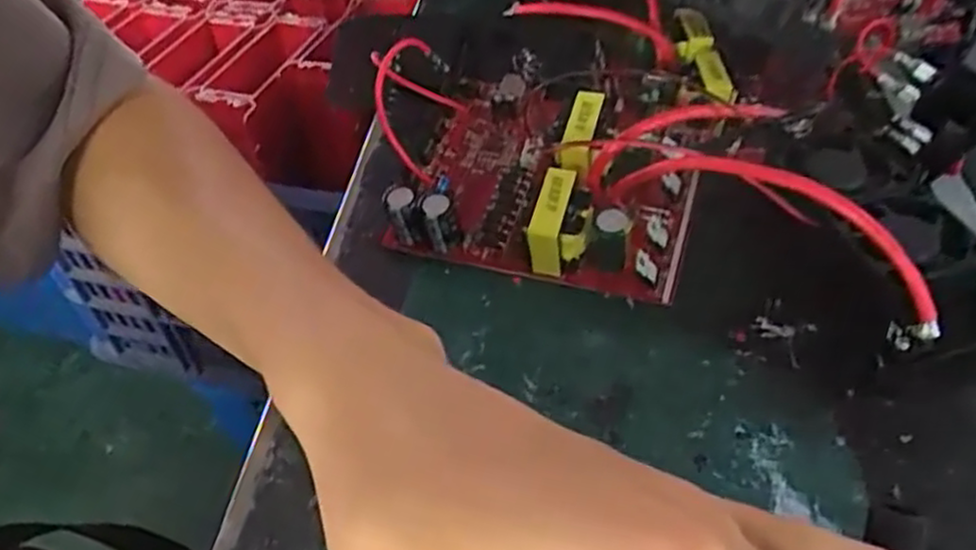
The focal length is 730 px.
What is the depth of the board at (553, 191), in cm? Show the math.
Endpoints: (389, 225), (688, 225)
True size ≈ 13.2 cm
Size in the image = 688 - 389 = 299 px
Depth = focal length × true size / size in the image = 730 × 13.2 / 299 = 32.2 cm
